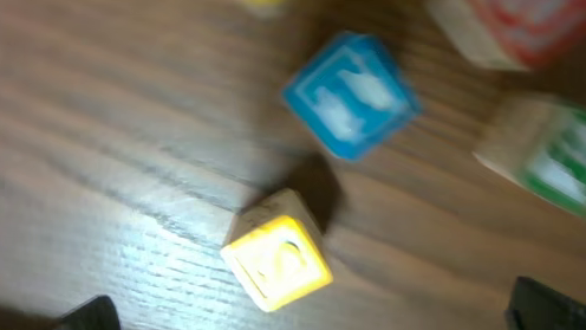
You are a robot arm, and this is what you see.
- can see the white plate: 0.
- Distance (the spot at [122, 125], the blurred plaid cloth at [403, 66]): Blurred plaid cloth not found.
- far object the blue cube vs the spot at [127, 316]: The spot at [127, 316].
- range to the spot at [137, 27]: 14.7 cm.
